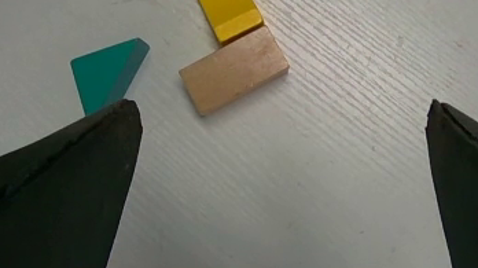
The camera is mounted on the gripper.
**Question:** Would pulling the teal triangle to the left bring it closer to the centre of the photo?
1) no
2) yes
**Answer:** 1

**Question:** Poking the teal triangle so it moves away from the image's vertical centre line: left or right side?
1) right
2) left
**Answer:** 1

